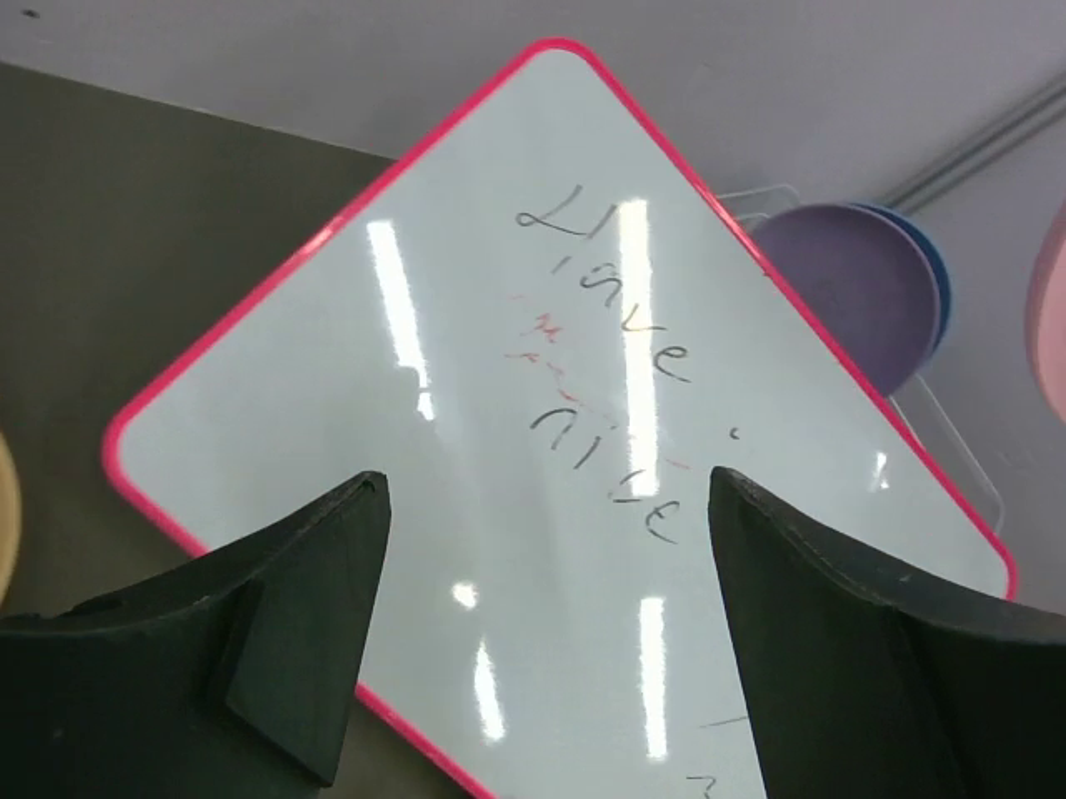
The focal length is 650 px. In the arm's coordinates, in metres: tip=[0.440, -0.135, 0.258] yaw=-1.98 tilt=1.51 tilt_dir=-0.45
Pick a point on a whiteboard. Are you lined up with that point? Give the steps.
Whiteboard: at (538, 332)
Going straight down, the gripper lands at: (268, 676)
Gap right in the picture ~ 0.056 m
Gap up in the picture ~ 0.140 m
Picture right, in the arm's axes = (cos(yaw), sin(yaw)) = (cos(-1.98), sin(-1.98)) = (-0.398, -0.917)
Picture up, in the arm's axes = (-sin(yaw), cos(yaw)) = (0.917, -0.398)
Move = gap right * picture right + gap up * picture up = 0.056 * (-0.398, -0.917) + 0.140 * (0.917, -0.398) = (0.106, -0.107) m
New position = tip + move = (0.440, -0.135) + (0.106, -0.107) = (0.546, -0.242) m
Distance to move = sqrt(0.106**2 + (-0.107)**2) = 0.151 m
Lined up (within 0.02 m)? 0.151 >= 0.02, so no
